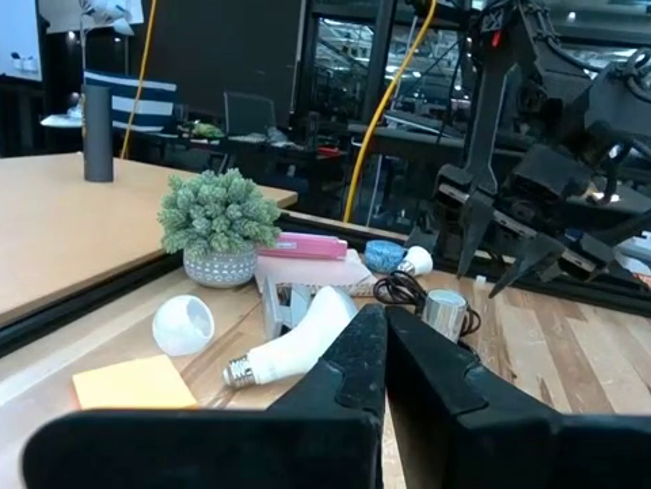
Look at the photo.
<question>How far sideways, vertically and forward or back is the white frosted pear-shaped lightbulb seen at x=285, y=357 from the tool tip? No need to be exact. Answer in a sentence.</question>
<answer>Seen from the gripper's frame, the fingertips reach the white frosted pear-shaped lightbulb seen at x=285, y=357 by moving 53 millimeters to the left, 164 millimeters down and 230 millimeters forward.</answer>
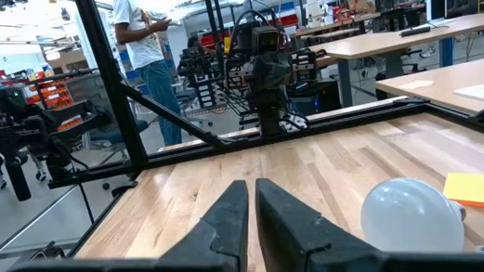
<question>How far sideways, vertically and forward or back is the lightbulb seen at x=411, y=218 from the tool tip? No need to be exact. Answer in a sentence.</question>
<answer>Seen from the gripper's frame, the fingertips reach the lightbulb seen at x=411, y=218 by moving 158 millimeters to the right, 101 millimeters down and 134 millimeters forward.</answer>
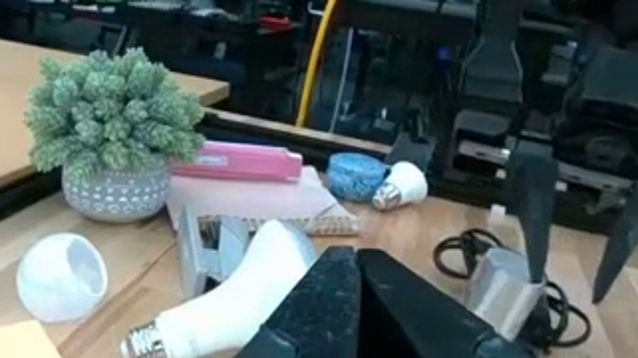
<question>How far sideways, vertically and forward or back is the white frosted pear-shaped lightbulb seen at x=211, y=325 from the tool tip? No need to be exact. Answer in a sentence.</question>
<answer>Seen from the gripper's frame, the fingertips reach the white frosted pear-shaped lightbulb seen at x=211, y=325 by moving 53 millimeters to the left, 164 millimeters down and 230 millimeters forward.</answer>
